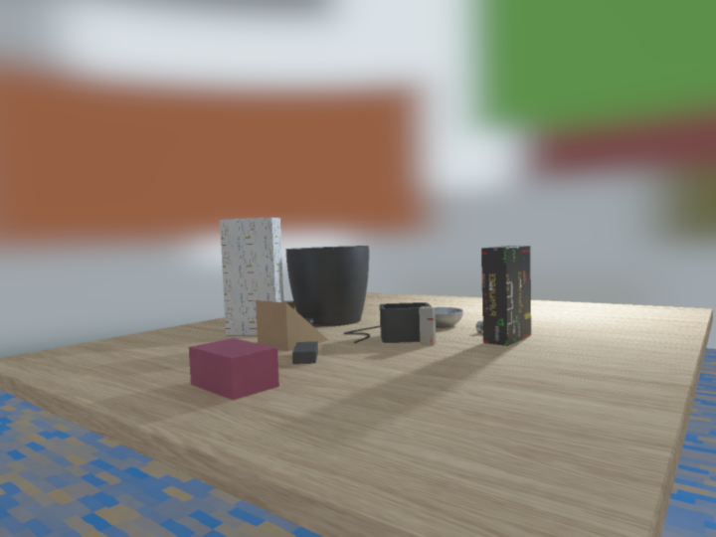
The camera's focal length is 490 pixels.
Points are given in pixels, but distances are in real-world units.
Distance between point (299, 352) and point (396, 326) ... 210 mm
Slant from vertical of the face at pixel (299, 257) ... 2 deg
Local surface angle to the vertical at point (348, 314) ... 15 deg
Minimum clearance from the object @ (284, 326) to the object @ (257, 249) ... 44 mm
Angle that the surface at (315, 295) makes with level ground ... 80 deg
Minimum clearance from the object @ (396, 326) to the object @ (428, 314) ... 11 mm
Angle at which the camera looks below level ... 4 deg
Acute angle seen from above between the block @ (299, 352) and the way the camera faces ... 2 deg
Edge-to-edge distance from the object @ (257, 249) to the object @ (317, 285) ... 42 mm
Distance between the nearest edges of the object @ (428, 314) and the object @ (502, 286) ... 84 mm
